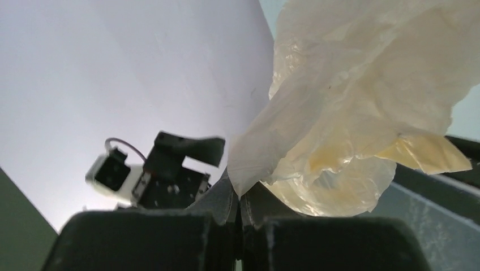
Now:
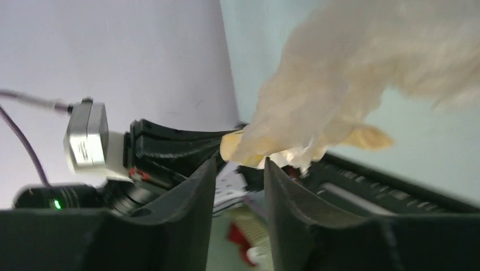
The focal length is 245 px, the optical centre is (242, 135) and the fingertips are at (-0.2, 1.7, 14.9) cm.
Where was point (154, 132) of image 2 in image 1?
[163, 142]
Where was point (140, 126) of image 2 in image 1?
[157, 138]
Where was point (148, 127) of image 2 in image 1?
[160, 138]
